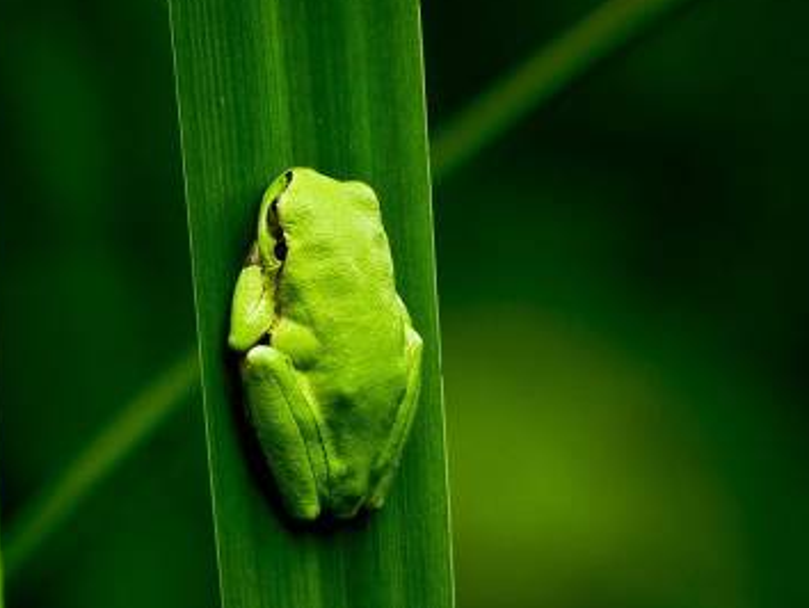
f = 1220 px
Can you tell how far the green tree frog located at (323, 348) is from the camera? about 4.8 inches
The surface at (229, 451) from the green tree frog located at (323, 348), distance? about 0.7 inches
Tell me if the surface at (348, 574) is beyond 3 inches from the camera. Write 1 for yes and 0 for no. 1
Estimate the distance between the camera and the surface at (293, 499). about 4.3 inches
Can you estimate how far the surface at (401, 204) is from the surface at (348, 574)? about 1.3 inches
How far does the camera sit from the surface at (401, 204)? about 4.2 inches
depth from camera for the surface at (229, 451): about 4.4 inches
